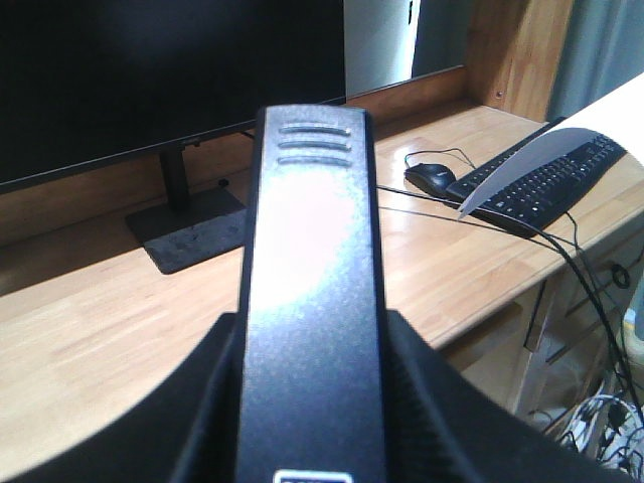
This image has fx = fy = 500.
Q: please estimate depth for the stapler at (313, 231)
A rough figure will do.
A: about 0.11 m
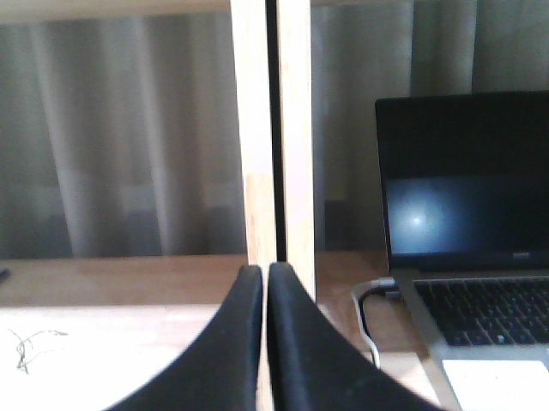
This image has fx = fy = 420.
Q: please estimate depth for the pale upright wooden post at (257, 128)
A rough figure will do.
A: about 0.25 m
